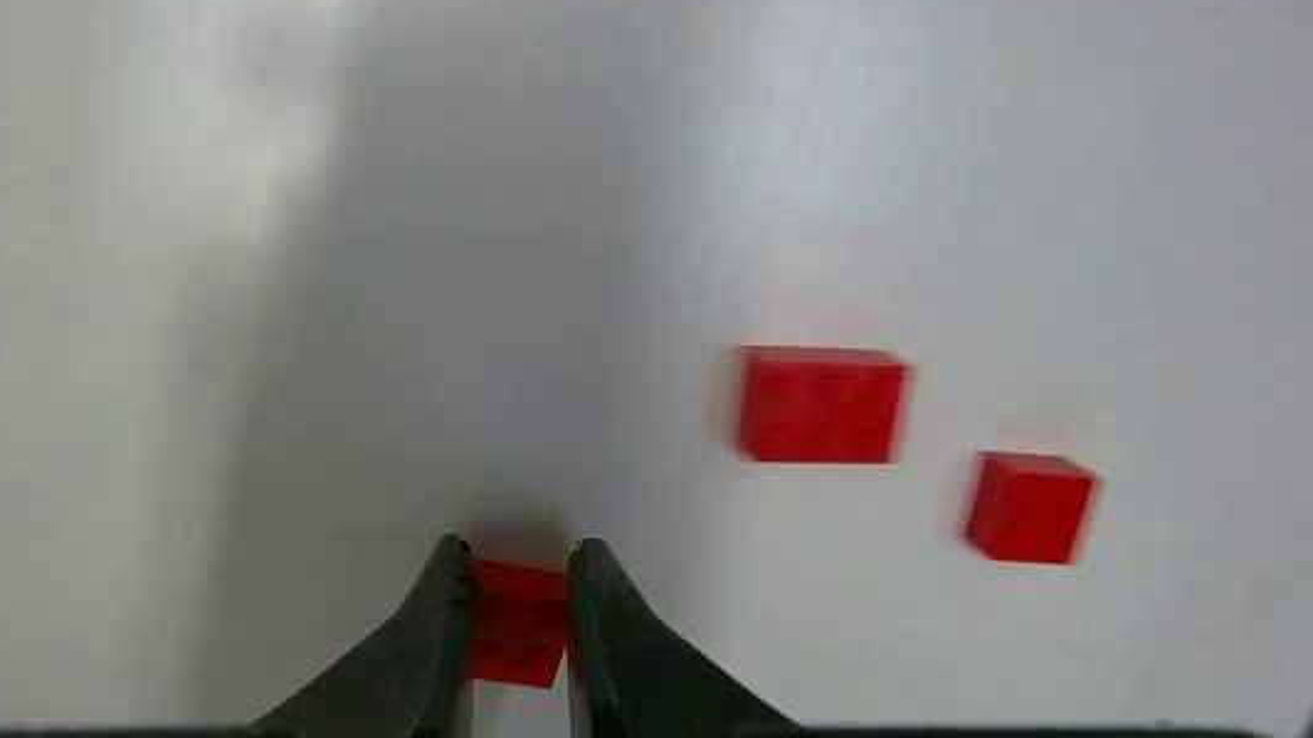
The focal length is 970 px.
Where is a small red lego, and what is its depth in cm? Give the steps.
Position in the image: (1030, 499)
Opposite edges: (974, 495), (1084, 521)
Size in pixels = √((1084 - 974)² + (521 - 495)²) = 113 px
Actual size ≈ 1.7 cm
Depth = focal length · actual size / size in pixels = 970 · 1.7 / 113 = 14.6 cm
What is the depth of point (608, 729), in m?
0.078
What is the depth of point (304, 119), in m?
0.129
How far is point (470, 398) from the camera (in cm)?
14.4
